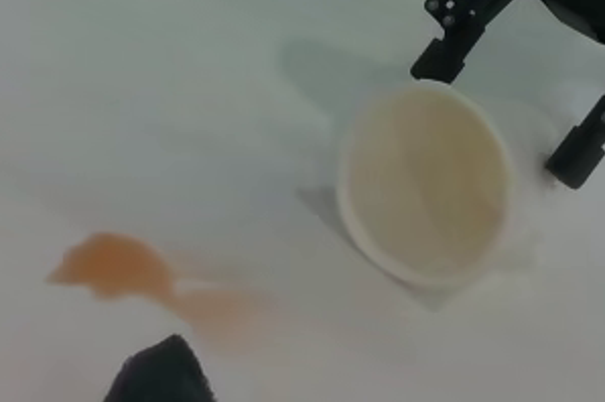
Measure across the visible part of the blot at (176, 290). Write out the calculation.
Real size ≈ 6.4 cm
Edges: (68, 252), (252, 317)
Size in the image = √((252 - 68)² + (317 - 252)²) = 195 px
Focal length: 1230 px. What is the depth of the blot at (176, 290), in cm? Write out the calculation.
Depth = focal length · real size / size in the image = 1230 · 6.4 / 195 = 40.4 cm
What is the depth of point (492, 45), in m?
0.645
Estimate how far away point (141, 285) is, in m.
0.402
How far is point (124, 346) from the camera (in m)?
0.376
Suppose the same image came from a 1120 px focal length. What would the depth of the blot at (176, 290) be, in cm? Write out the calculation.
Depth = focal length · real size / size in the image = 1120 · 6.4 / 195 = 36.8 cm
